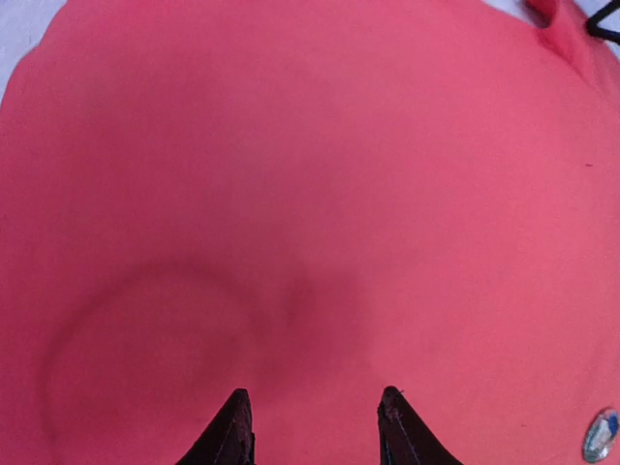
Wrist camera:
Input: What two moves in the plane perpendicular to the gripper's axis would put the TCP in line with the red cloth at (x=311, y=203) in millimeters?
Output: Left 1 mm; up 29 mm
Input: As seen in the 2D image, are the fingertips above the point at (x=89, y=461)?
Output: Yes
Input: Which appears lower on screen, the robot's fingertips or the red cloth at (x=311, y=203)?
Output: The robot's fingertips
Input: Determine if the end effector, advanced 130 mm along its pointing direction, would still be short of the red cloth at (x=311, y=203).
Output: No
